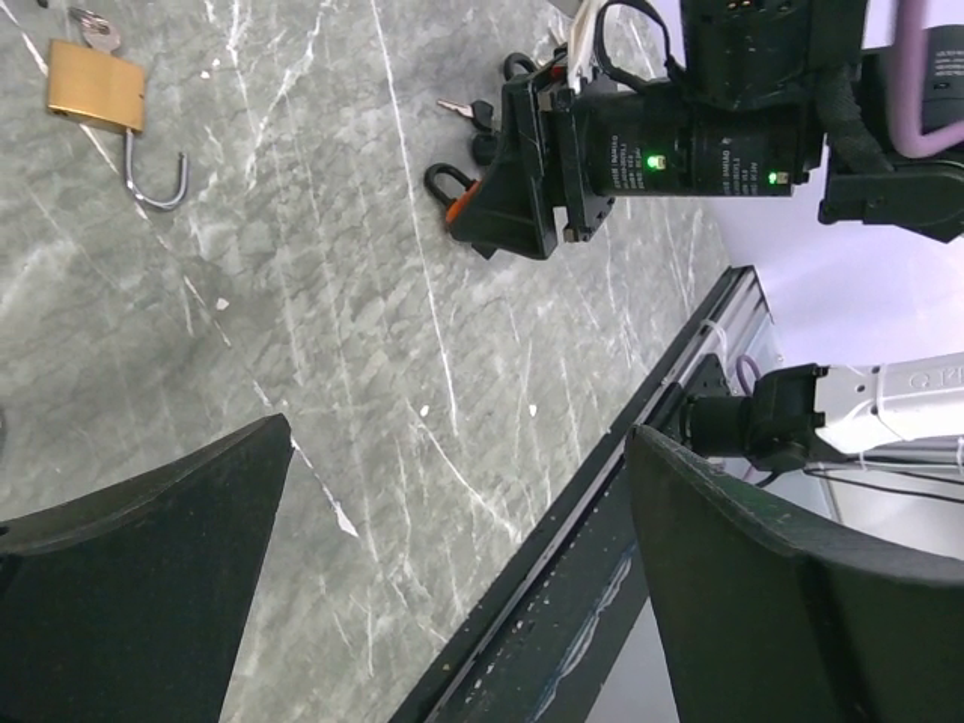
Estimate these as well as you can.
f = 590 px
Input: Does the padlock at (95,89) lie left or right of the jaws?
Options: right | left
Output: left
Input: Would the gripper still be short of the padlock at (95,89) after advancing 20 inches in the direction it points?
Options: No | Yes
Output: No
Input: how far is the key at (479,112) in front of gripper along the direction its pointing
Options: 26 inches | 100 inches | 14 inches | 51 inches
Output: 14 inches
